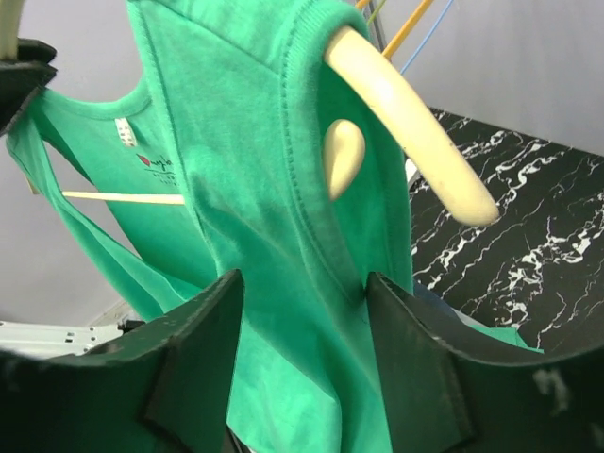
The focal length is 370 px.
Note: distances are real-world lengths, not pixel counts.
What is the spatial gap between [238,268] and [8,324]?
0.504 metres

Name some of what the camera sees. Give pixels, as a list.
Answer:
- green cloth (255, 189)

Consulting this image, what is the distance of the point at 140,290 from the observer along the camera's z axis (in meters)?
0.345

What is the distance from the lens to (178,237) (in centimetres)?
29.4

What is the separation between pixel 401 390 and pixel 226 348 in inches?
2.24

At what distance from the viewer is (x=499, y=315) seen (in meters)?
0.504

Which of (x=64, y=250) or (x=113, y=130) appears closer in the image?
(x=113, y=130)

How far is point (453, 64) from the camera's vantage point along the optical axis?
0.744 meters

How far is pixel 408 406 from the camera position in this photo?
8.8cm

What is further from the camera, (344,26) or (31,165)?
(31,165)

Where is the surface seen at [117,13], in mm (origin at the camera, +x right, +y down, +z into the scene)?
(-315, -363, 611)

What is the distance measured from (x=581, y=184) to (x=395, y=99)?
0.666 meters

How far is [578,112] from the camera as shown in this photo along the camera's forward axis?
0.598 meters

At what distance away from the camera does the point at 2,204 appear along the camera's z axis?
65.7 centimetres

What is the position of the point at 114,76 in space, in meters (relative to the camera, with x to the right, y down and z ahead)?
(-0.338, -0.272, 0.648)

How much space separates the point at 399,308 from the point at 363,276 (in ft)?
0.128

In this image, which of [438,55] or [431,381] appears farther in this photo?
[438,55]

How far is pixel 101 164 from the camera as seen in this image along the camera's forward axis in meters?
0.284
